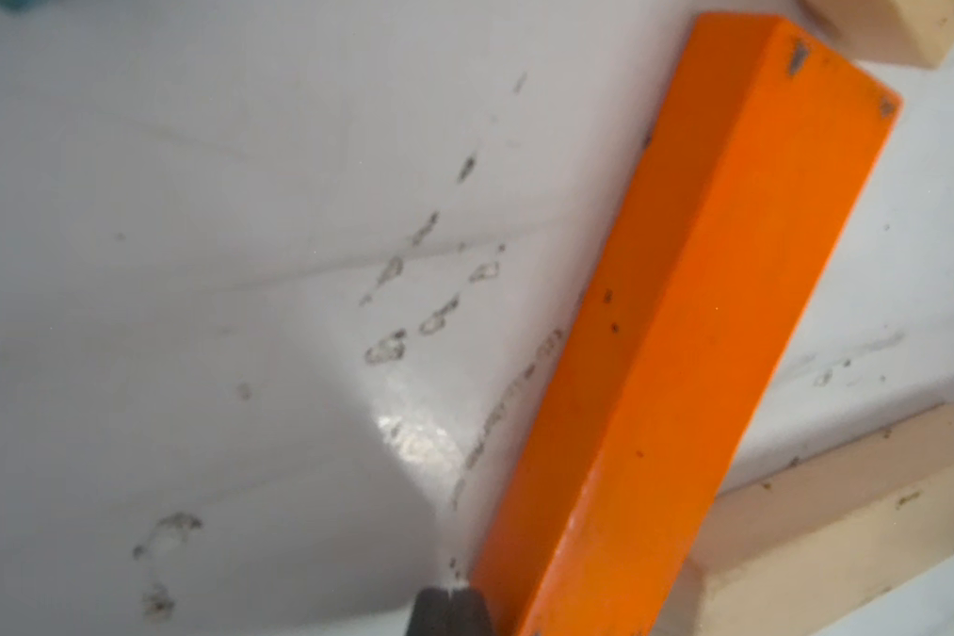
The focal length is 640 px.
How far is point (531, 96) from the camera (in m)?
0.078
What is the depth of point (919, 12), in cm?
8.2
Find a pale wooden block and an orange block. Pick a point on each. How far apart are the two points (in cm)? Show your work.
Pale wooden block: pixel (837, 530), depth ≈ 11.7 cm
Orange block: pixel (774, 122), depth ≈ 7.8 cm
Gap across the image ≈ 7.0 cm
Depth gap = 11.7 - 7.8 = 3.9 cm
Straight-line distance = sqrt(gap across the image^2 + depth gap^2) = sqrt(7.0^2 + 3.9^2) = 8.0 cm
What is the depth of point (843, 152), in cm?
8.5
